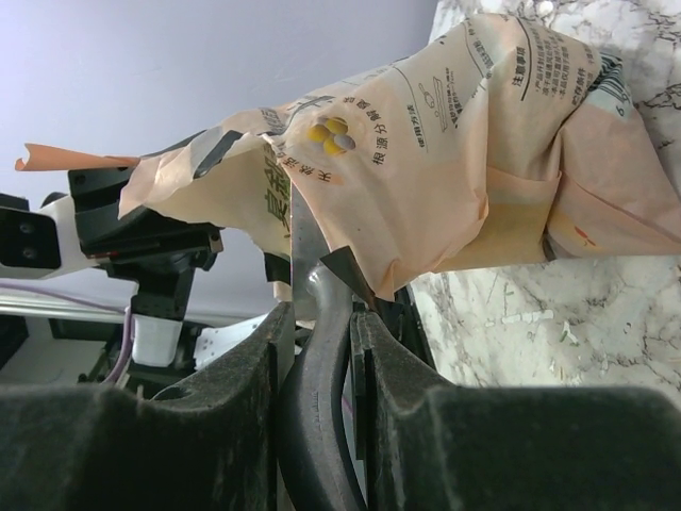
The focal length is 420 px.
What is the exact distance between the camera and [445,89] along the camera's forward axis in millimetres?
175

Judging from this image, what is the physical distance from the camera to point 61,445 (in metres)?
0.031

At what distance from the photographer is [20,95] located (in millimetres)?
629

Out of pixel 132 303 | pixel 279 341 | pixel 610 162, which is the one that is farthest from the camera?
pixel 132 303

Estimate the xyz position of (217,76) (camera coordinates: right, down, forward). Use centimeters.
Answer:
(-19.0, -27.6, 63.5)

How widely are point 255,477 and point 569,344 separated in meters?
0.222

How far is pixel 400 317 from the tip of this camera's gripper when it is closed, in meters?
0.407

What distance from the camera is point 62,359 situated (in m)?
2.280

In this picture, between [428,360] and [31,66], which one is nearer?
[428,360]

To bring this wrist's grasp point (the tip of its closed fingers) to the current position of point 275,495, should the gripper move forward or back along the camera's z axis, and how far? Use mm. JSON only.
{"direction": "back", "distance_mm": 51}

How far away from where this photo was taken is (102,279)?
788mm

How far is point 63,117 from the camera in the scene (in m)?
0.652

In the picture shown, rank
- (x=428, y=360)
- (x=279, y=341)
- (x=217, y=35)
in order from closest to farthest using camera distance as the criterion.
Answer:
(x=279, y=341)
(x=428, y=360)
(x=217, y=35)

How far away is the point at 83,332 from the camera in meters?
2.295

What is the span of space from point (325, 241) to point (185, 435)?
0.364 ft

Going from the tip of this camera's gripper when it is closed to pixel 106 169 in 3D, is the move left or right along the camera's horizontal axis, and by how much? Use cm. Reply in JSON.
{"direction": "left", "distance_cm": 15.4}

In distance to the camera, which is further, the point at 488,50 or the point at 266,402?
the point at 488,50

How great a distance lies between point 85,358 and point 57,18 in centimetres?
218.1

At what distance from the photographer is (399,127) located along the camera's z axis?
6.49 inches

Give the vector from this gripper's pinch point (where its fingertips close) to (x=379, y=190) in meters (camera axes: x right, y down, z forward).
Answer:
(0.021, -0.044, 0.012)

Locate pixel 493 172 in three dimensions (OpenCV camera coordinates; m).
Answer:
(0.067, -0.037, 0.184)

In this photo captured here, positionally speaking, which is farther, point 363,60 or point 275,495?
point 363,60

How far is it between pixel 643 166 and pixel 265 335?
0.165 meters

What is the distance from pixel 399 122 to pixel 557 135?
73 millimetres

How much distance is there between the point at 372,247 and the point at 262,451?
93 mm

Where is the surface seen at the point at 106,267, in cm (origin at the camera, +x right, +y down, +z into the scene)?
(-22.5, 1.0, 39.7)

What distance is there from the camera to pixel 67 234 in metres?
0.296
